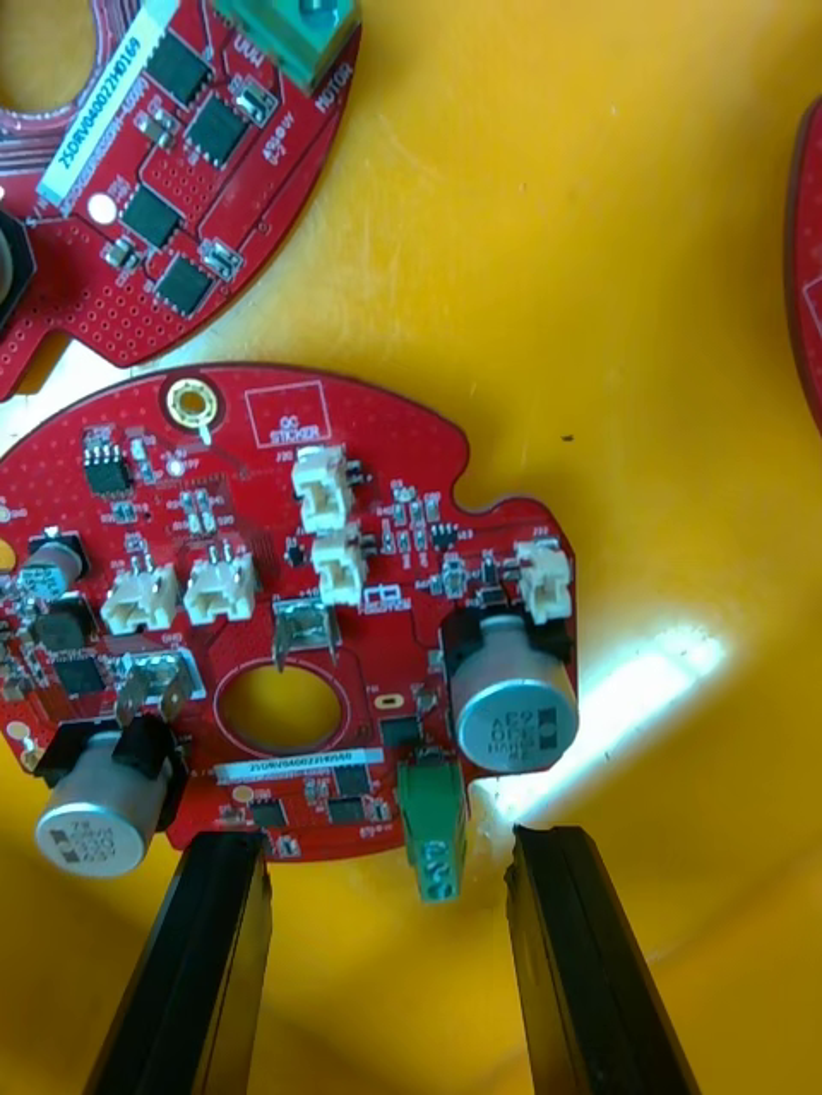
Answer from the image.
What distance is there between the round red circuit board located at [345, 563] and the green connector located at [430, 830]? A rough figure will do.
0.05 metres
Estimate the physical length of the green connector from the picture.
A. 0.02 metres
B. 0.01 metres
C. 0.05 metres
A
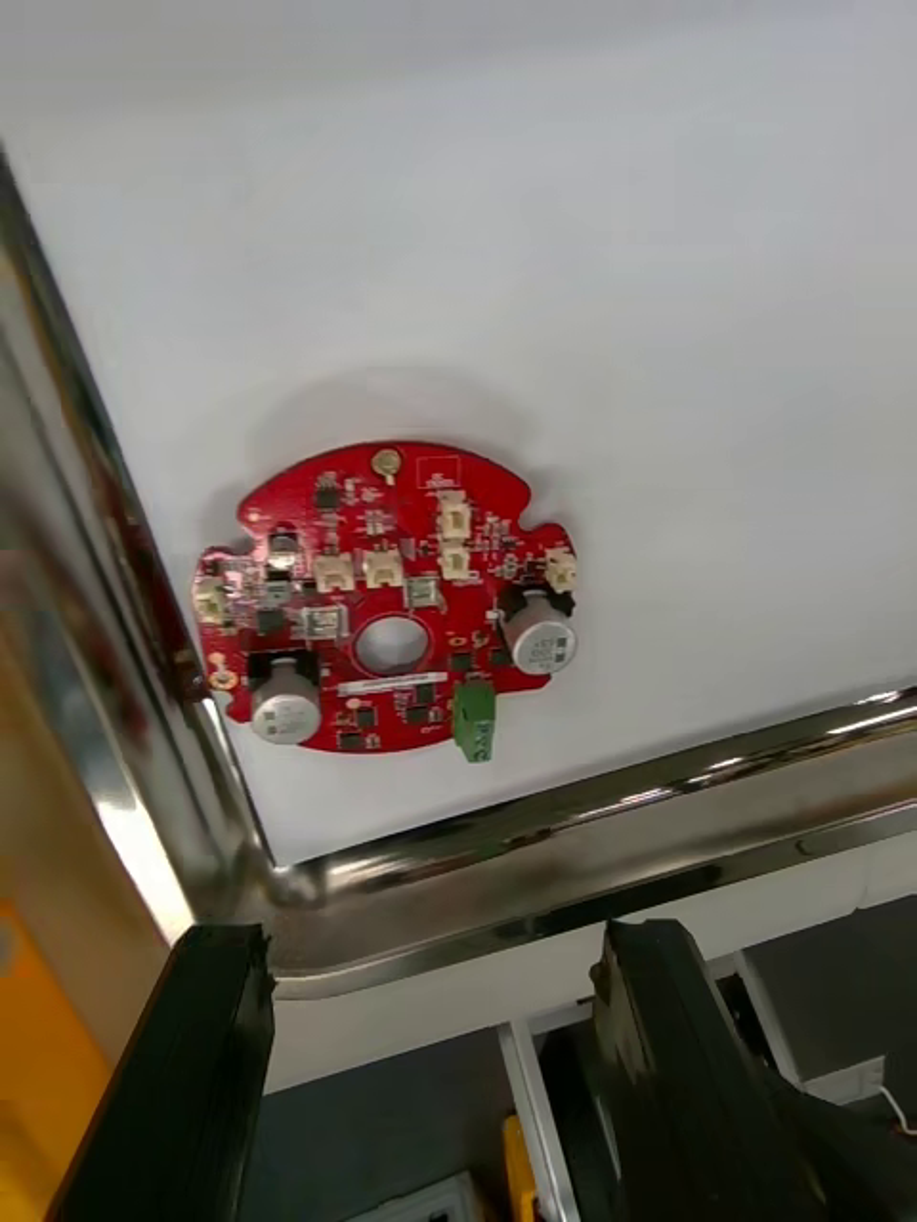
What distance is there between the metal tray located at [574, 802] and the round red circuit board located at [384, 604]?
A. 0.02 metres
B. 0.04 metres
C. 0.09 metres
C
